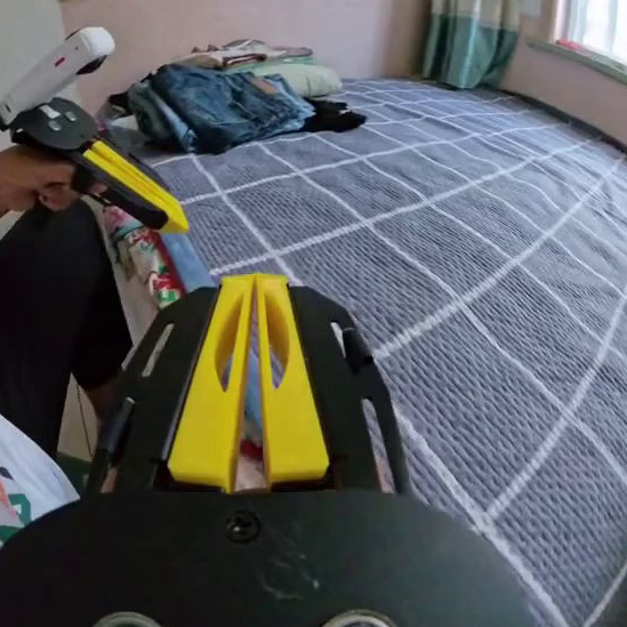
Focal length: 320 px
Measured from the camera, point (144, 54) sits behind point (427, 187) by 31 centimeters.
Point (162, 299) appears at a camera distance of 34 centimeters.
Depth comparison of point (383, 535) and point (394, 45): the farther is point (394, 45).
The range from the camera to point (294, 465) is 6 centimeters.
From the lens, point (143, 58) is about 88 centimeters away.
Measured in 3D, the distance from point (394, 45) to point (427, 187) is 150 centimeters.
